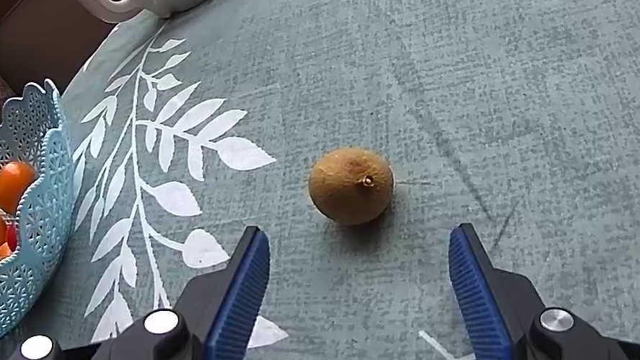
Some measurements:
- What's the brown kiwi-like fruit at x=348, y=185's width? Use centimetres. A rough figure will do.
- I'd say 3 cm.
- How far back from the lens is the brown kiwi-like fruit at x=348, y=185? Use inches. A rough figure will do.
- About 6 in.
